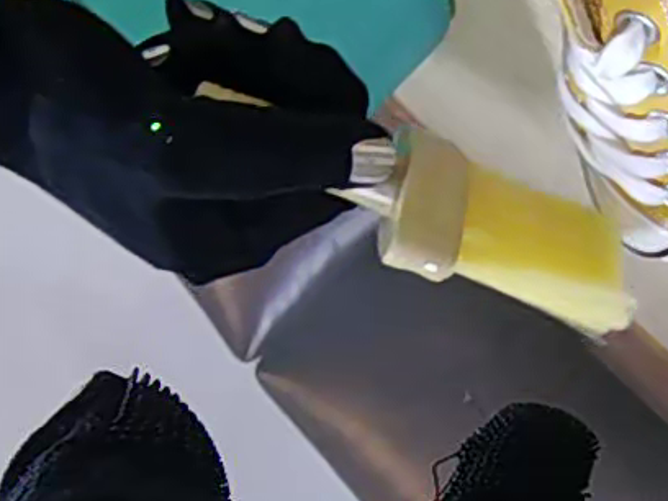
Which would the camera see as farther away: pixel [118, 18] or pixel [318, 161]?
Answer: pixel [118, 18]
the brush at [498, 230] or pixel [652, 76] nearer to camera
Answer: pixel [652, 76]
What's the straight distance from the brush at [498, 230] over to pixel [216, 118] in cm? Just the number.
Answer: 8.7
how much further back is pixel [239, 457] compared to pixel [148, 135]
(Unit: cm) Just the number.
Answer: 39.8
